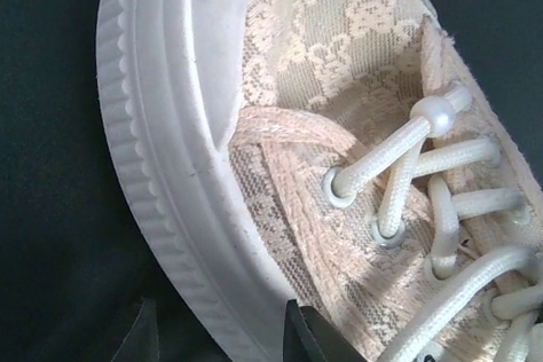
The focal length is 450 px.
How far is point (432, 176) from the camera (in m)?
0.11
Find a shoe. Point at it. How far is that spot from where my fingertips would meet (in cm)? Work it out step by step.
Where the fingertips would meet: pixel (220, 329), depth: about 9.6 cm
Shoe: pixel (312, 151), depth: about 9.6 cm
Ahead = object depth - fingertip depth = 9.6 - 9.6 = 0.0 cm
Right of the fingertips: about 2.0 cm
Down from the fingertips: about -3.8 cm
Distance = sqrt(ahead^2 + right^2 + down^2) = sqrt(0.0^2 + 2.0^2 + (-3.8)^2) = 4.3 cm
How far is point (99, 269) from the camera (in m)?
0.12
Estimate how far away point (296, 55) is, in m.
0.11
